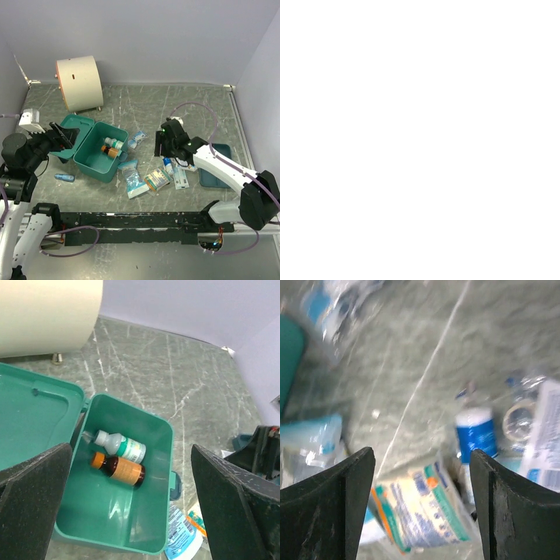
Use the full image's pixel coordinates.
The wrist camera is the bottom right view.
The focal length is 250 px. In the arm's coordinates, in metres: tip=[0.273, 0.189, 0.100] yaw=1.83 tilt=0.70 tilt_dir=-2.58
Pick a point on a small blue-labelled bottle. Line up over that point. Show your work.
Small blue-labelled bottle: at (475, 434)
Where the gripper would land: (450, 420)
Offset right in the picture ~ 0.025 m
Offset up in the picture ~ -0.003 m
Picture right, in the arm's axes = (cos(yaw), sin(yaw)) = (cos(1.83), sin(1.83)) = (-0.256, 0.967)
Picture up, in the arm's axes = (-sin(yaw), cos(yaw)) = (-0.967, -0.256)
Move = offset right * picture right + offset up * picture up = 0.025 * (-0.256, 0.967) + (-0.003) * (-0.967, -0.256) = (-0.003, 0.025) m
New position = tip + move = (0.273, 0.189) + (-0.003, 0.025) = (0.270, 0.214) m
Distance to move = sqrt((-0.003)**2 + 0.025**2) = 0.025 m
Lined up already (within 0.02 m)? 0.025 >= 0.02, so no
